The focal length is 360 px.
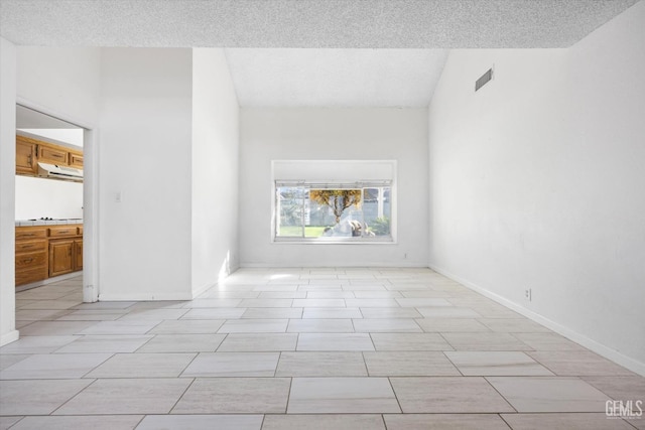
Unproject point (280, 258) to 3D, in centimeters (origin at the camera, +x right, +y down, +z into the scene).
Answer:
(-79, 81, 681)

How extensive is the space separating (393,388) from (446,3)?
2.35 m

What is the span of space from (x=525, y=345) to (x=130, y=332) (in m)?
3.10

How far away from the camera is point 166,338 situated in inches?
112

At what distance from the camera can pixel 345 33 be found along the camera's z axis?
2.67 metres

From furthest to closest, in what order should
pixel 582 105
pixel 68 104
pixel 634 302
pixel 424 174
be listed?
pixel 424 174
pixel 68 104
pixel 582 105
pixel 634 302

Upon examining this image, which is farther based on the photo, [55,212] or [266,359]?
[55,212]

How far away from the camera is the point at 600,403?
6.09 ft

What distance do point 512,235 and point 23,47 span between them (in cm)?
485

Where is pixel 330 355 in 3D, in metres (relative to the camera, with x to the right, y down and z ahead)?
(0.05, 0.96, 2.47)

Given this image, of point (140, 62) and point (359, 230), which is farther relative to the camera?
point (359, 230)

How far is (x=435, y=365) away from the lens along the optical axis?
2.32 metres

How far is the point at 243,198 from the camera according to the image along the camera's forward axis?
674 centimetres

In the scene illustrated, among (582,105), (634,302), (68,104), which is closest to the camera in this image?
(634,302)

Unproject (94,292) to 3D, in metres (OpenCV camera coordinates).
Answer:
(-2.54, 0.86, 4.03)

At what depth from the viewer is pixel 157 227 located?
13.4 ft

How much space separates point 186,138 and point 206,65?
1182mm

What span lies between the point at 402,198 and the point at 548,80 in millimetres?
3823

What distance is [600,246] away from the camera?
2.51 metres

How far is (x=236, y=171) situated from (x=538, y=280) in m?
4.95

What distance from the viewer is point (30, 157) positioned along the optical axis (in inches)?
214

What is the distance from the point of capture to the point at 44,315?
3529 mm

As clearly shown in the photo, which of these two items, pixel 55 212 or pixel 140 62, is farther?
pixel 55 212
